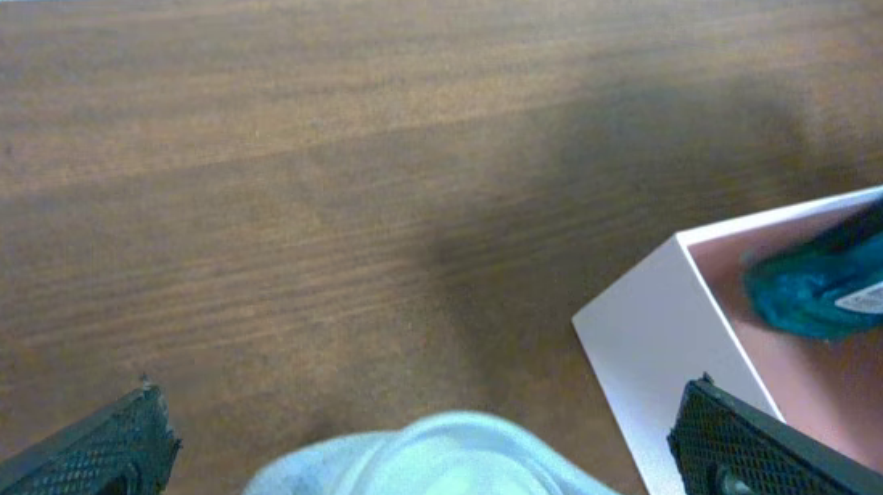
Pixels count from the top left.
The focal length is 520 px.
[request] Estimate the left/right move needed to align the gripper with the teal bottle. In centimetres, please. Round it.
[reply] Right by 20 cm
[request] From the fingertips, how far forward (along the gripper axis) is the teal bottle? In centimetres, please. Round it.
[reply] 14 cm
